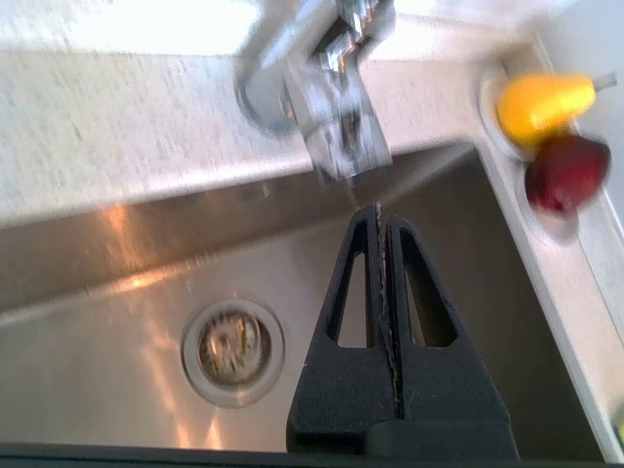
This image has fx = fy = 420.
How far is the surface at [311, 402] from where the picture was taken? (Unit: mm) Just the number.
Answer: 75
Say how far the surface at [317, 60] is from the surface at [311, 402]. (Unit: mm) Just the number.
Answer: 218
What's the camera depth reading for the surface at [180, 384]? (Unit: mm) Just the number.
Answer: 422
